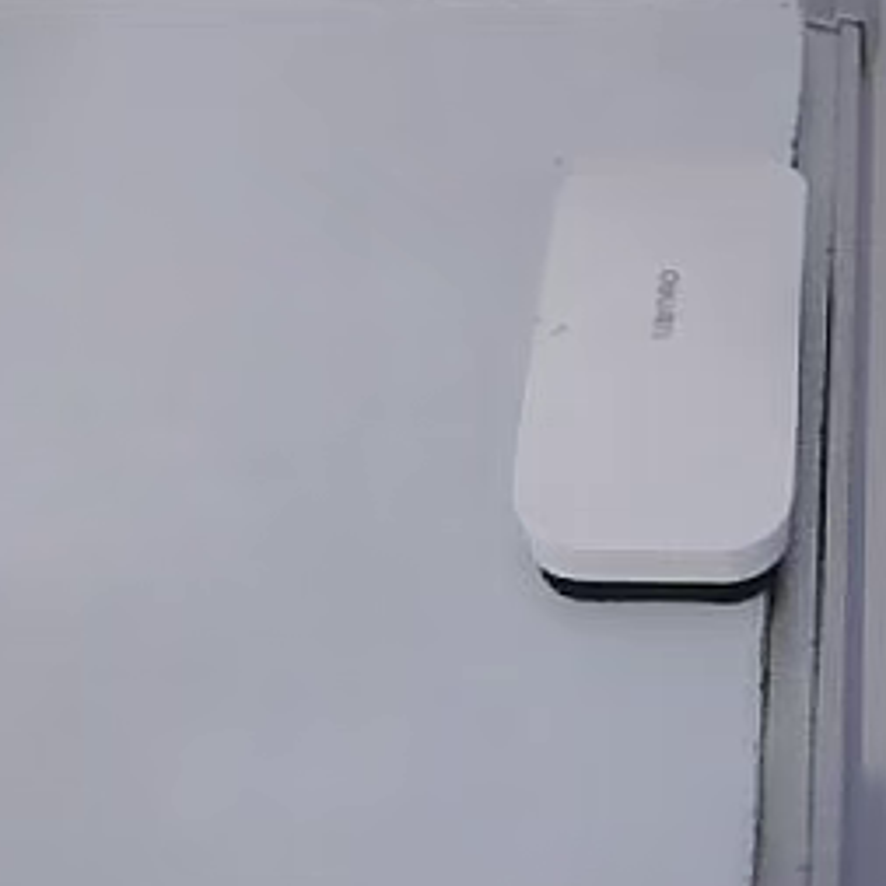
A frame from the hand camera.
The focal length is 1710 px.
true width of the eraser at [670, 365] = 2.4 in
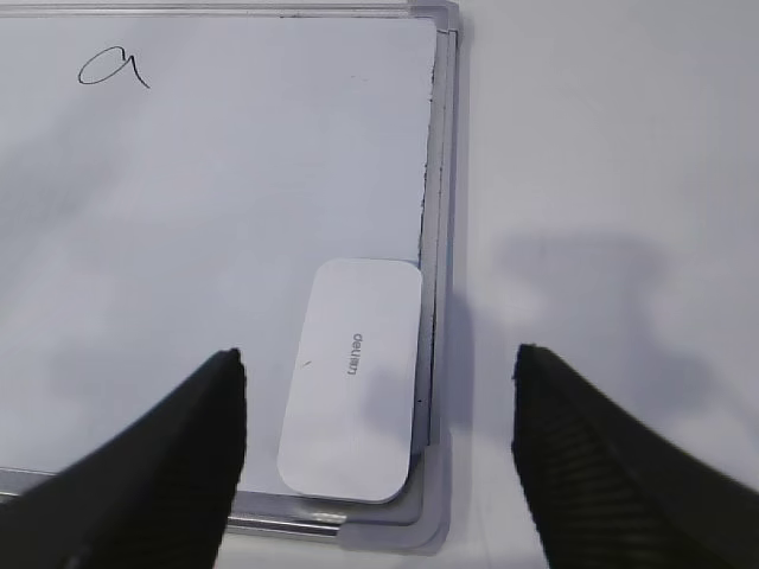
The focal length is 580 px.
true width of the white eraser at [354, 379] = 2.4 in
